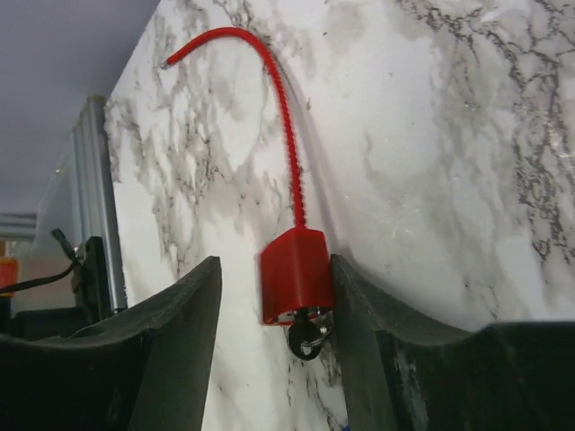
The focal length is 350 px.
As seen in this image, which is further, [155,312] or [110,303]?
[110,303]

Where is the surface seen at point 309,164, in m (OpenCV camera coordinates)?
(0.010, -0.026, 0.172)

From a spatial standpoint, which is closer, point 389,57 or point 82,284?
point 389,57

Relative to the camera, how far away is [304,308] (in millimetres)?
128

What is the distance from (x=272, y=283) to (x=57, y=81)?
42.4 cm

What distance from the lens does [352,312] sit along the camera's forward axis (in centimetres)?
8.9

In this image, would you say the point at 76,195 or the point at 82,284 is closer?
the point at 82,284

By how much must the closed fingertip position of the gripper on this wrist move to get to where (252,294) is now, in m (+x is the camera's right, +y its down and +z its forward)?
(-0.014, 0.022, 0.044)

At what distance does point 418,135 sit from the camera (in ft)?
0.441

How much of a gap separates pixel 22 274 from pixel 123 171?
1.447 feet

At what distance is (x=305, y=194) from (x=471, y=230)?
78mm

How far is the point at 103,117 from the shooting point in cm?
44.0

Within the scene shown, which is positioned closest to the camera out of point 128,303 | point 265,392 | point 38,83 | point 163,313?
point 163,313

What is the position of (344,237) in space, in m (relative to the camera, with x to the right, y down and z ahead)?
(0.024, 0.009, 0.154)

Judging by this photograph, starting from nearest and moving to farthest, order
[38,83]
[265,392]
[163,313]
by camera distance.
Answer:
[163,313]
[265,392]
[38,83]

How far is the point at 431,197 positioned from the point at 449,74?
0.046m

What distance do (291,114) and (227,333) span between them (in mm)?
129

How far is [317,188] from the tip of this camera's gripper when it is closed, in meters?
0.043

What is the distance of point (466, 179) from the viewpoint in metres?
0.121

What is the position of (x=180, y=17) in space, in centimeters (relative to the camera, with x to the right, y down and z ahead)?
(-9.0, -16.4, 28.7)

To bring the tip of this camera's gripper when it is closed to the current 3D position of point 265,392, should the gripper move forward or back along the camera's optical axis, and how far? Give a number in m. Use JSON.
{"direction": "forward", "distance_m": 0.030}

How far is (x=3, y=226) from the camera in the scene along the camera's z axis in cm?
56.1

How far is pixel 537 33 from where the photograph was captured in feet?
0.359

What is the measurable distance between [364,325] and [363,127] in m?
0.097

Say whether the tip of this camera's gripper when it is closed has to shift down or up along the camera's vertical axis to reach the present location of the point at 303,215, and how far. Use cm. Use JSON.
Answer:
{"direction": "up", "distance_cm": 2.0}

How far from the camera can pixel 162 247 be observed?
0.272 metres

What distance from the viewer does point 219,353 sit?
0.685ft
